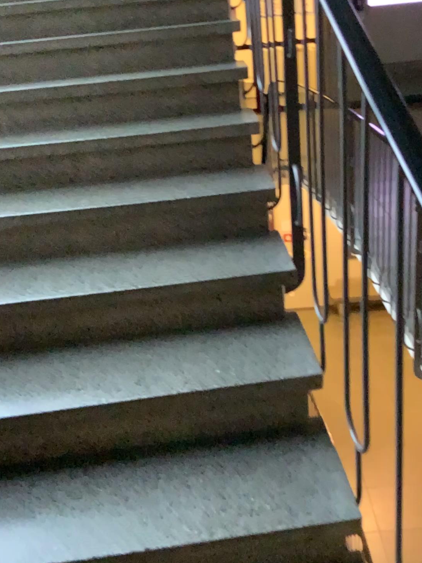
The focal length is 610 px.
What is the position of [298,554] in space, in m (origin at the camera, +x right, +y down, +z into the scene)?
(0.19, 0.59, 1.35)

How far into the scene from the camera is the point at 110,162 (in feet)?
7.17

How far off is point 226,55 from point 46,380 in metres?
1.61

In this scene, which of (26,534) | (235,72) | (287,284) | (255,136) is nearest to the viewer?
(26,534)

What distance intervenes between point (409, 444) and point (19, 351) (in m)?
1.13

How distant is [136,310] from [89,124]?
95cm

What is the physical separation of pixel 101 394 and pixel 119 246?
60cm

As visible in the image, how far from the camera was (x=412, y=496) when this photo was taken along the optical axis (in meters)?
1.09

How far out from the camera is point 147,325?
178 cm

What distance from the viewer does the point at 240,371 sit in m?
1.54

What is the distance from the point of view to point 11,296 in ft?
5.74

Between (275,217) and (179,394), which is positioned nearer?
(179,394)

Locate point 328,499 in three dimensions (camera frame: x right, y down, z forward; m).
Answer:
(0.25, 0.47, 1.34)

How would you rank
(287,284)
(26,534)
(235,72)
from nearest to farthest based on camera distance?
(26,534), (287,284), (235,72)

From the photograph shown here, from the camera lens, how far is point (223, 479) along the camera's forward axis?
1433 millimetres

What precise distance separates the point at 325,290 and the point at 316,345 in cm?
19

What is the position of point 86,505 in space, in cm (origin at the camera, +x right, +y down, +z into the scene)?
(-28, 50, 140)

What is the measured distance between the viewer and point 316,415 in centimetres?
158

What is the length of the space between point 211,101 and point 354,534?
1.69 metres

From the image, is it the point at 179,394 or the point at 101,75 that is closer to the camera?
the point at 179,394

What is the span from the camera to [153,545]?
1.28m

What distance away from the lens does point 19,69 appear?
2582mm

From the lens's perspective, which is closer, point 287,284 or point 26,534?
point 26,534
